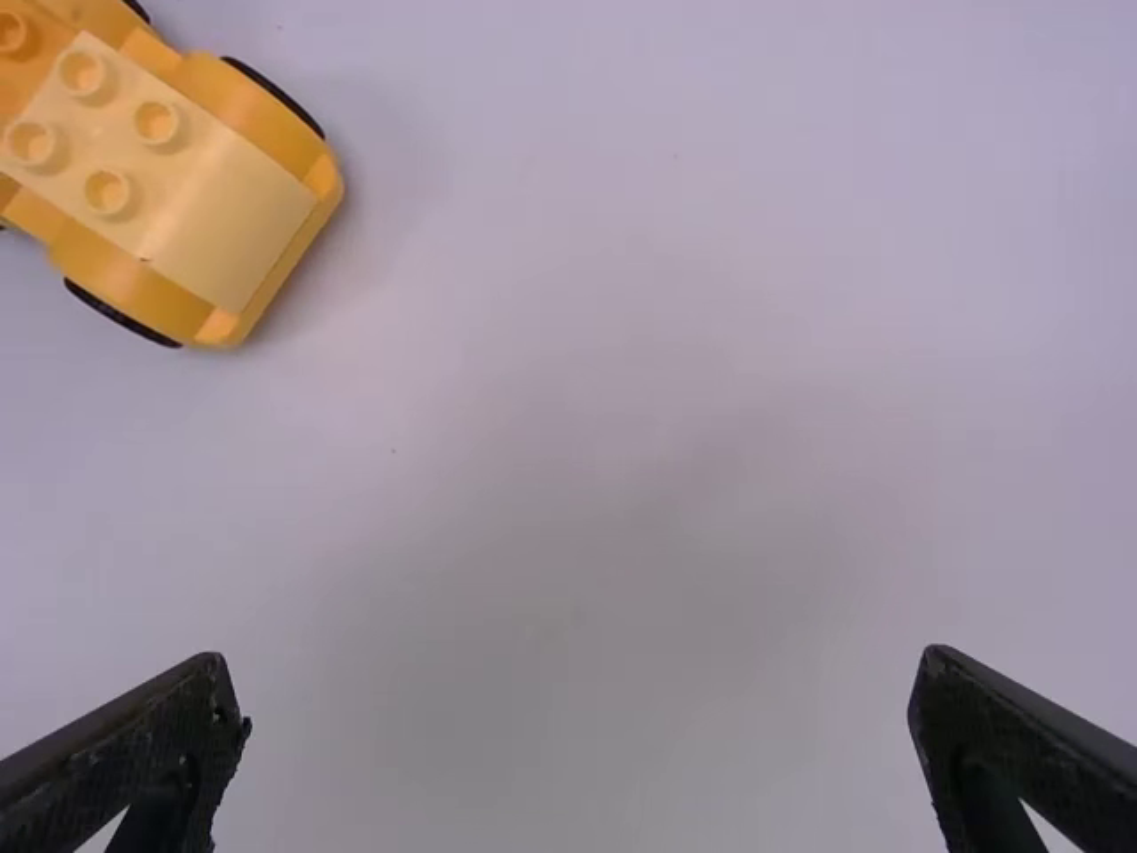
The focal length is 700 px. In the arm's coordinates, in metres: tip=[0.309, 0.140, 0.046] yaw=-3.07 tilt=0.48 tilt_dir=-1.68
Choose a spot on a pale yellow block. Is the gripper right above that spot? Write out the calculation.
Pale yellow block: at (109, 143)
Where the gripper would land: (545, 580)
Gap right in the image ≈ -0.085 m
Gap up in the image ≈ 0.092 m
Image right, in the arm's axes = (cos(yaw), sin(yaw)) = (cos(-3.07), sin(-3.07)) = (-0.997, -0.072)
Image up, in the arm's axes = (-sin(yaw), cos(yaw)) = (0.072, -0.997)
Move = gap right × image right + gap up × image up = -0.085 × (-0.997, -0.072) + 0.092 × (0.072, -0.997) = (0.091, -0.086) m
New position = tip + move = (0.309, 0.140) + (0.091, -0.086) = (0.400, 0.054) m
Length of the move = √(0.091² + (-0.086)²) = 0.125 m
Lined up (within 0.02 m)? 0.125 ≥ 0.02, so no
